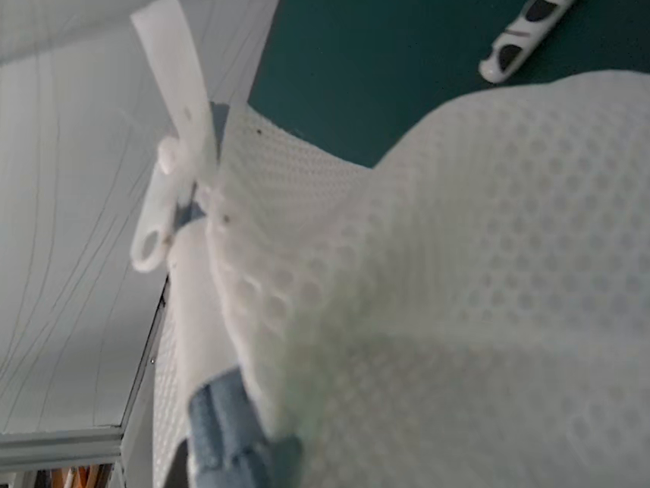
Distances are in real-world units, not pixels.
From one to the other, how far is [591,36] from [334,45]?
18.4 cm

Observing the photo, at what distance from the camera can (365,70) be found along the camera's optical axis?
35.1cm

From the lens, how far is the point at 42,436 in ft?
2.10

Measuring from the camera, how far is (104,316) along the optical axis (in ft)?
1.93

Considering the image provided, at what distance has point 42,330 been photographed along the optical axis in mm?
557

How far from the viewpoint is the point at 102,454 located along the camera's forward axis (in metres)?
0.68

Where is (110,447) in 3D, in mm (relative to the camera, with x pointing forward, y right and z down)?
(679, -293, 255)

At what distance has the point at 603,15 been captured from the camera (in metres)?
0.23

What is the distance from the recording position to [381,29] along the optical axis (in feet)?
1.12

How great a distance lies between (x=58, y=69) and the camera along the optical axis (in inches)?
16.10

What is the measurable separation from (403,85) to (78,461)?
0.63 metres

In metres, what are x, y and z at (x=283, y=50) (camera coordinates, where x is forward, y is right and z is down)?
(0.433, -0.038, -0.158)

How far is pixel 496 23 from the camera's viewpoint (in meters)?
0.28

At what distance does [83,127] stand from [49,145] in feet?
0.12

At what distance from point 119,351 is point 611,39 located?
1.911 ft

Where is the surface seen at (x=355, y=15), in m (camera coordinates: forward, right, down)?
(0.363, 0.020, -0.153)
